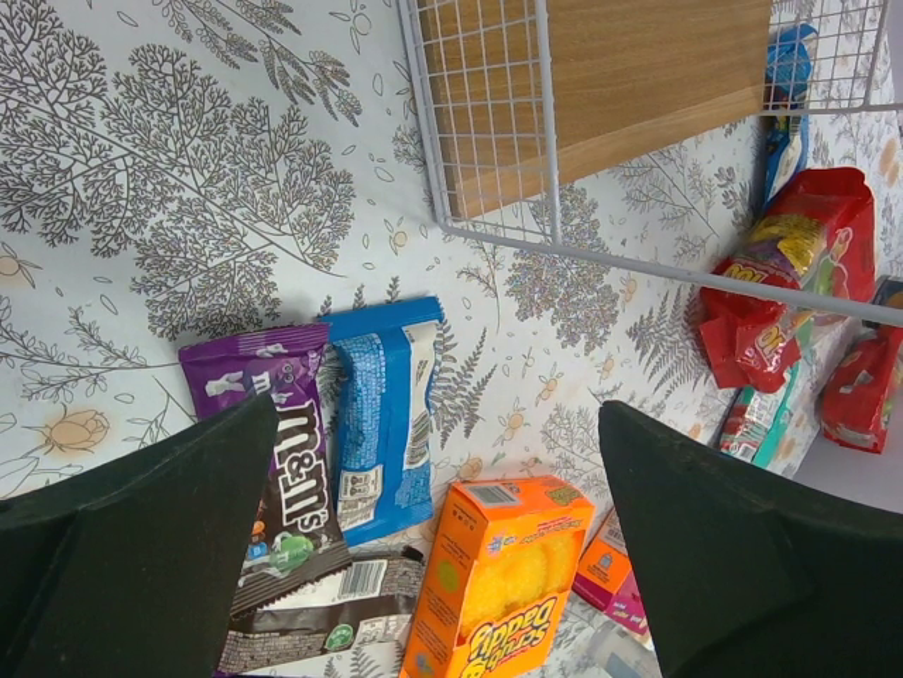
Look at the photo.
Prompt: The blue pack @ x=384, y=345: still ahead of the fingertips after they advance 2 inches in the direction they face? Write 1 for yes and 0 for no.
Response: 1

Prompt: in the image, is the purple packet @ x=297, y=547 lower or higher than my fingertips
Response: Lower.

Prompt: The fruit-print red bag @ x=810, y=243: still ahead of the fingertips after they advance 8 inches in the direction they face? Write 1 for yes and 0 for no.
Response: 1

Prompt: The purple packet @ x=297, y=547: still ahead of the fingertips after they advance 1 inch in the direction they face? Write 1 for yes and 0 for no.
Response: 0

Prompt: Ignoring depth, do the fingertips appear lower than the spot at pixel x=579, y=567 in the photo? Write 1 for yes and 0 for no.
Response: 0.

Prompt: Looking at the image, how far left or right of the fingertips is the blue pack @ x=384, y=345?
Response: Left: 1.0 inches.

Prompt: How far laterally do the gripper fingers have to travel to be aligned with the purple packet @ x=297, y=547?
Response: Left: 2.8 inches.

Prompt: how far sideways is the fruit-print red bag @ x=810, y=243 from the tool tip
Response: Right: 11.3 inches.

